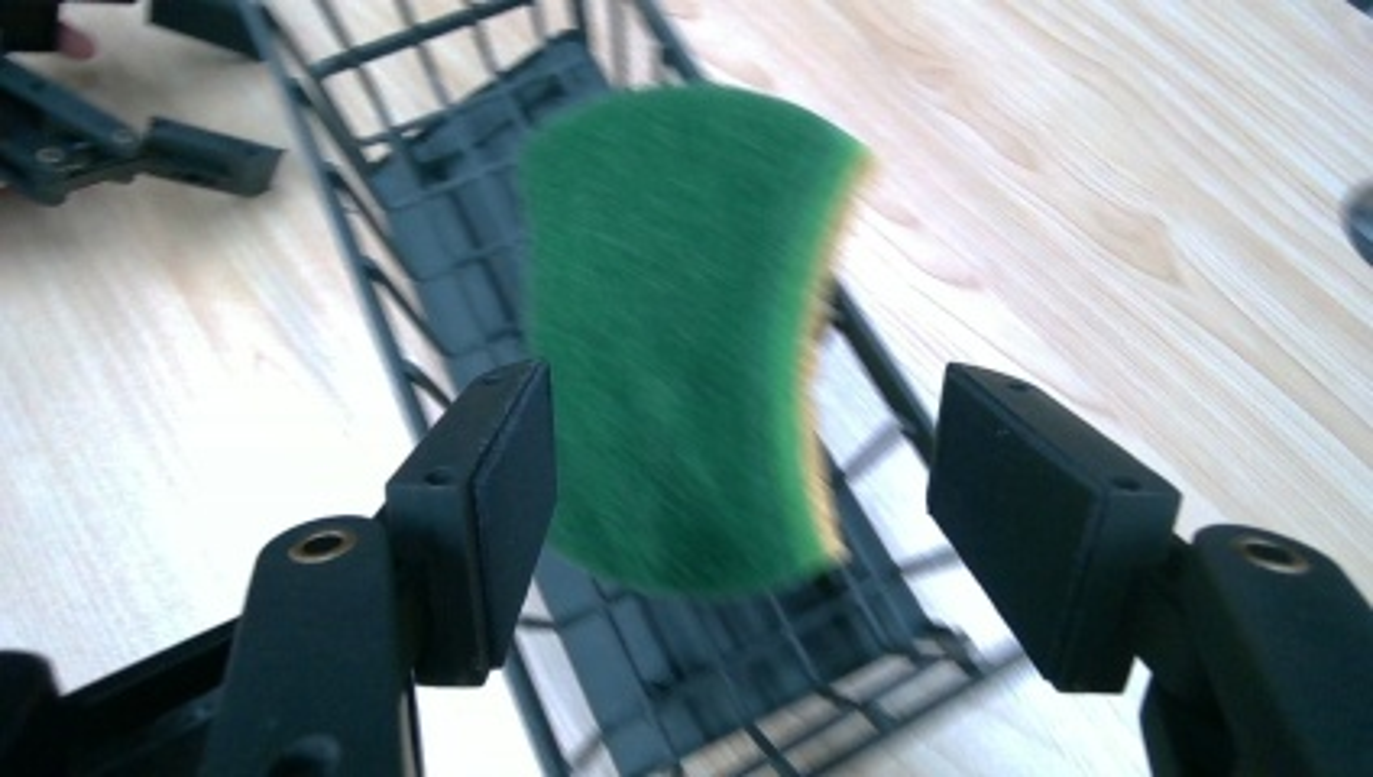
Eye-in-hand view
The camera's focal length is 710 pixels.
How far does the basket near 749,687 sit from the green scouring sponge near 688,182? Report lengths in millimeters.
132 mm
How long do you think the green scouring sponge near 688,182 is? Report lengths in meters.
0.098 m
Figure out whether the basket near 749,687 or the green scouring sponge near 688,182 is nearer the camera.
the green scouring sponge
